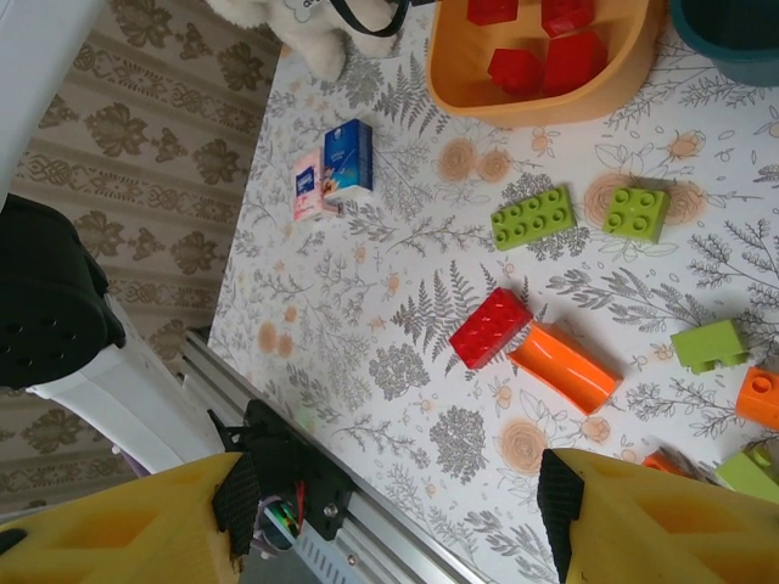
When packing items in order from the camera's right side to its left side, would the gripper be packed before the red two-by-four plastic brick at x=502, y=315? no
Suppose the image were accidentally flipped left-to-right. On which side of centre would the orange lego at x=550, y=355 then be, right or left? left
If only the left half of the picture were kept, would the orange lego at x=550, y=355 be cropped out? yes
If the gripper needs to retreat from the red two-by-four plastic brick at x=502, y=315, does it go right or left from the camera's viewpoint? left
